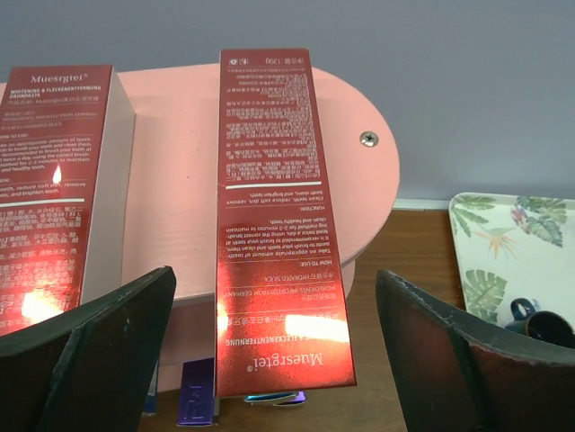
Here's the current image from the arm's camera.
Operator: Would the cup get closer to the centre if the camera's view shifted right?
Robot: yes
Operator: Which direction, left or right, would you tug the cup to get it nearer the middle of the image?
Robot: left
